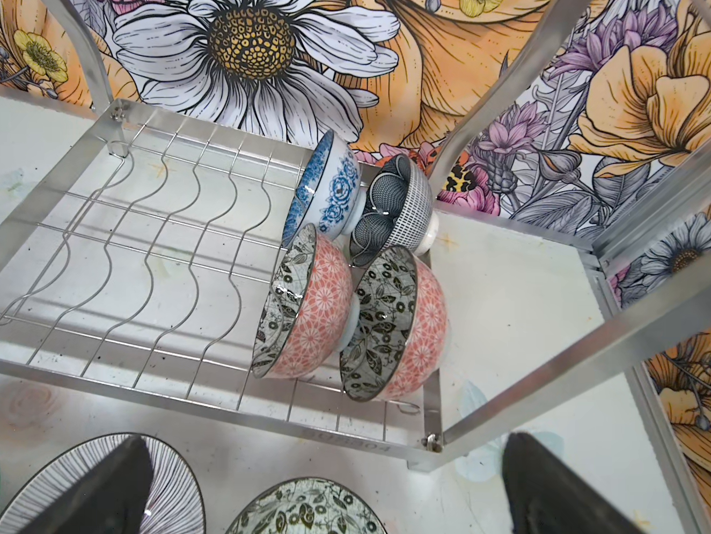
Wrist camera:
### how far is the pink-sided bowl at pixel (307, 317) in front of gripper along the direction its pointing
Reply in plain English.
To be level with the pink-sided bowl at pixel (307, 317), the gripper must still advance 12 cm.

### how far is the dish rack at pixel (107, 297) in front of gripper along the direction its pointing
Reply in plain English.
To be level with the dish rack at pixel (107, 297), the gripper must still advance 23 cm.

### The pink-sided bowl at pixel (307, 317) is on the left or the right of the end effector? Reply in plain English.
The side of the gripper that the pink-sided bowl at pixel (307, 317) is on is the left.

### My fingers vs the dish rack at pixel (107, 297): how far apart, left to right? Reply in plain English.
The left-right offset of the dish rack at pixel (107, 297) with respect to the end effector is 20 cm left.

